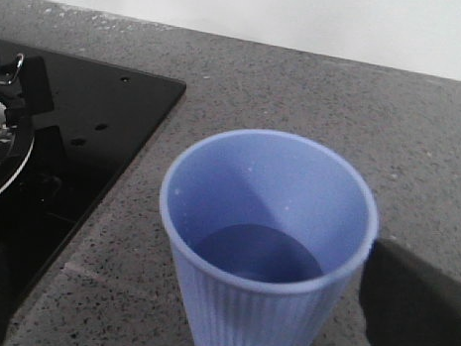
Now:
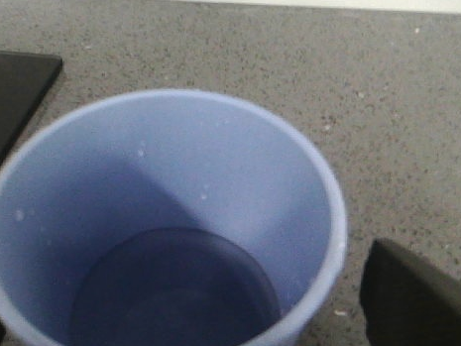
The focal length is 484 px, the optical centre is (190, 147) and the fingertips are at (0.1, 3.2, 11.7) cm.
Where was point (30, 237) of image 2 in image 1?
[180, 205]
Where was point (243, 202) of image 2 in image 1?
[313, 214]
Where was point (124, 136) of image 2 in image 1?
[241, 157]
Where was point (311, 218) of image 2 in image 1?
[356, 229]
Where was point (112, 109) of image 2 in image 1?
[237, 138]
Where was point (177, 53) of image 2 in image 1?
[278, 92]
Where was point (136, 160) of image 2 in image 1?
[246, 173]
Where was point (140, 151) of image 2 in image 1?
[250, 168]
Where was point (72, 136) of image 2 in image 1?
[211, 151]
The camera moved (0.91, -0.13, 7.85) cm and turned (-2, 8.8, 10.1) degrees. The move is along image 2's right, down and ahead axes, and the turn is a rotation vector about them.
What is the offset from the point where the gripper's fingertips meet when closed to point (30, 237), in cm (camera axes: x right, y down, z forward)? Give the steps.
Same point in image 1: (180, 205)
Lens distortion: small
Without the rotation = (180, 205) rotated by (2, -8.8, -10.1) degrees = (114, 196)
Shift in x = 114 − 30 = 84 px
Pixels from centre = 114 − 190 = -76 px
Depth = (focal length × move right − pixels from centre × move ahead) ÷ shift = (484 × 0.91 − (-76) × 7.85) ÷ 84 = (440.44 − (-596.6)) ÷ 84 = 1037.04 ÷ 84 = 12.3 cm
Right of the camera = (x − centre x) × depth ÷ focal length = (30 − 190) × 12.3 ÷ 484 = -4.1 cm
Down from the camera = (y − centre y) × depth ÷ focal length = (237 − 147) × 12.3 ÷ 484 = 2.3 cm
From the fingertips = (right, down, depth) − fingertips = (-4.1, 2.3, 12.3) − (0.1, 3.2, 11.7) = (-4.2, -0.9, 0.6) cm
Between the fingers? maybe
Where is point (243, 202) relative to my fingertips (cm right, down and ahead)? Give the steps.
Same point in image 1: (313, 214)
Lens distortion: small
Without the rotation = (313, 214) rotated by (2, -8.8, -10.1) degrees = (244, 180)
Shift in y = 180 − 202 = -22 px
Pixels from centre = 180 − 147 = 33 px
Depth = (focal length × move down − pixels from centre × move ahead) ÷ shift = (484 × (-0.13) − 33 × 7.85) ÷ (-22) = (-62.92 − 259.05) ÷ (-22) = -321.97 ÷ (-22) = 14.6 cm
Right of the camera = (x − centre x) × depth ÷ focal length = (243 − 190) × 14.6 ÷ 484 = 1.6 cm
Down from the camera = (y − centre y) × depth ÷ focal length = (202 − 147) × 14.6 ÷ 484 = 1.7 cm
From the fingertips = (right, down, depth) − fingertips = (1.6, 1.7, 14.6) − (0.1, 3.2, 11.7) = (1.5, -1.5, 2.9) cm
Between the fingers? no
